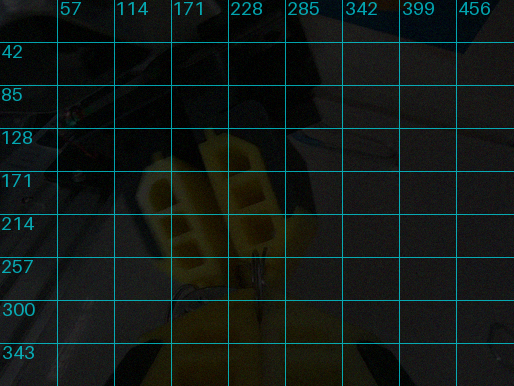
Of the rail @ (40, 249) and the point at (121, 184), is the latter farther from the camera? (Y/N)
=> N
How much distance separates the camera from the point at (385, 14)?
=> 555 millimeters
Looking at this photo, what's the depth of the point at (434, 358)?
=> 284 millimeters
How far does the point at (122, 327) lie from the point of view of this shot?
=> 245 millimeters
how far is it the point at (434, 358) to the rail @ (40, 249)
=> 366 millimeters
